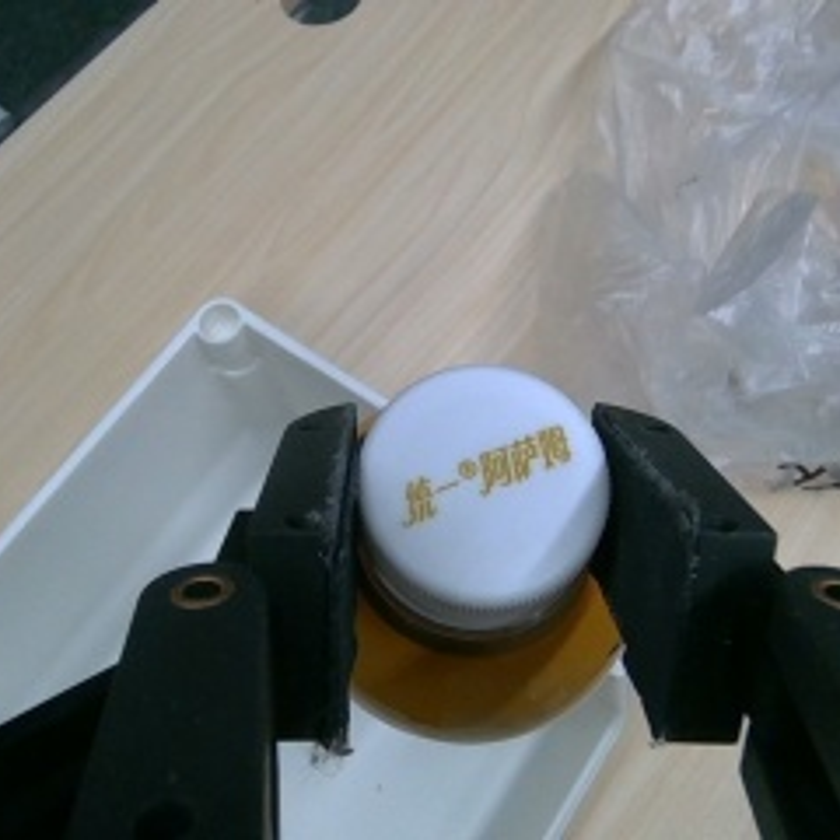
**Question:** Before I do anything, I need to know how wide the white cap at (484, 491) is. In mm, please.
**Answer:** 29 millimetres

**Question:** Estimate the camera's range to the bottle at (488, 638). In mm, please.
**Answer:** 93 millimetres

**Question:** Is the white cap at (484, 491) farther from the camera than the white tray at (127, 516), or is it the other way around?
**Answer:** The white tray

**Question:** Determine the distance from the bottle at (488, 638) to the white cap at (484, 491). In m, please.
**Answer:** 0.019 metres

